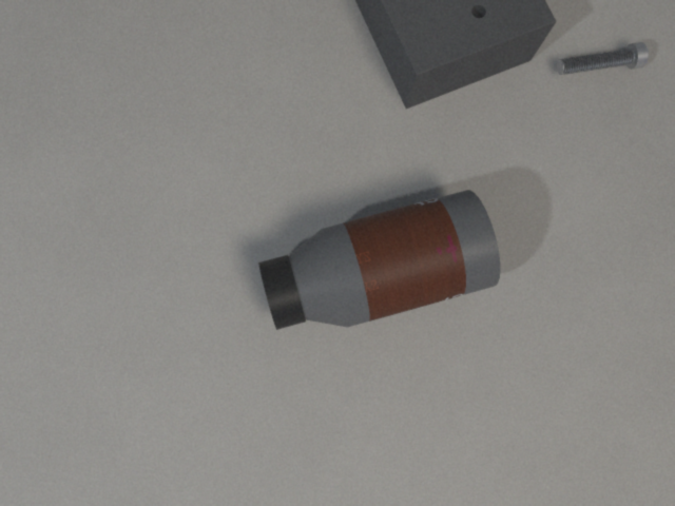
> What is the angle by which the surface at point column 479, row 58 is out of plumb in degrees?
0 degrees.
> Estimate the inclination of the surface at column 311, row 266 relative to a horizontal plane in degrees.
29 degrees.
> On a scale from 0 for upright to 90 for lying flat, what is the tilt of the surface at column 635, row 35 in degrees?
90 degrees.
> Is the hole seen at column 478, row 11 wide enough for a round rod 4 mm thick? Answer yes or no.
Yes.
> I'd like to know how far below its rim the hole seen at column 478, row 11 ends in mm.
7 mm.
